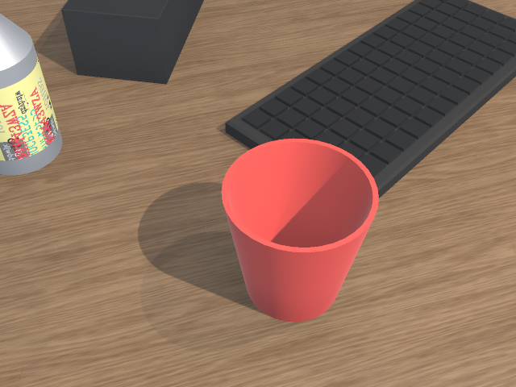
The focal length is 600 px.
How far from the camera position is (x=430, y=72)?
511mm

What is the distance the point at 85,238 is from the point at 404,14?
0.37 meters

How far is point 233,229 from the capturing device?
315mm

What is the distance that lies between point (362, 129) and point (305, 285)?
0.18m

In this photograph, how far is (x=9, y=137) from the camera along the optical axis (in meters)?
0.42

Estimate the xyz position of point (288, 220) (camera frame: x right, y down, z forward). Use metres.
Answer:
(0.019, 0.017, 0.385)

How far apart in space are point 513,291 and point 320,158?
0.497 feet

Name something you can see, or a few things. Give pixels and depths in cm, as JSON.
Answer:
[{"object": "cup", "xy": [297, 214], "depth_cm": 38.2}]

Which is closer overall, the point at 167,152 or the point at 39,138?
the point at 39,138

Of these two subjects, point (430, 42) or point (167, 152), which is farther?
point (430, 42)

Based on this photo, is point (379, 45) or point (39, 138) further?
point (379, 45)

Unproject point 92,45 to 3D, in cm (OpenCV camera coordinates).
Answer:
(-13.9, -12.4, 50.7)

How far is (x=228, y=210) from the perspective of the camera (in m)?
0.31

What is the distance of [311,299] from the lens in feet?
1.11

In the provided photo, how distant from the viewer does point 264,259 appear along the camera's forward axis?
310mm

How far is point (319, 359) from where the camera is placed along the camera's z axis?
0.35 meters

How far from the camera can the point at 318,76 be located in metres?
0.51

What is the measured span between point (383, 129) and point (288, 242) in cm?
12.8
